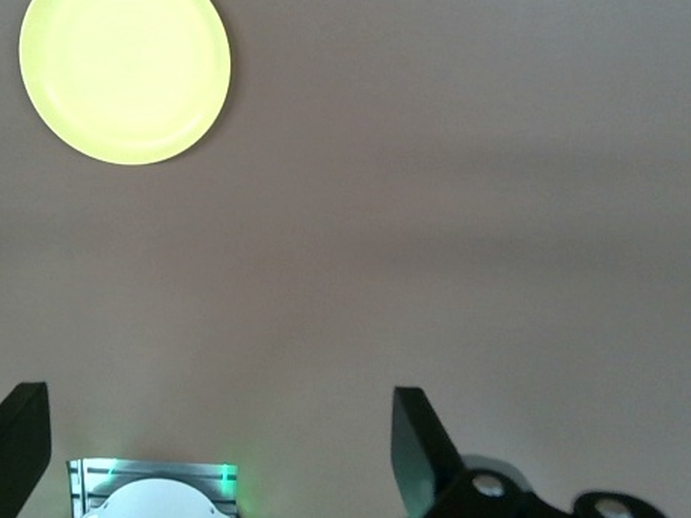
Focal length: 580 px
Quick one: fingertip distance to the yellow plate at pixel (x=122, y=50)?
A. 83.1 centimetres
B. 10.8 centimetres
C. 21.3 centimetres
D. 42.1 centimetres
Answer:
D.
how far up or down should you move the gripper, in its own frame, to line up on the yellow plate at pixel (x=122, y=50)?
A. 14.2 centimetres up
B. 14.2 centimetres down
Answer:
A.
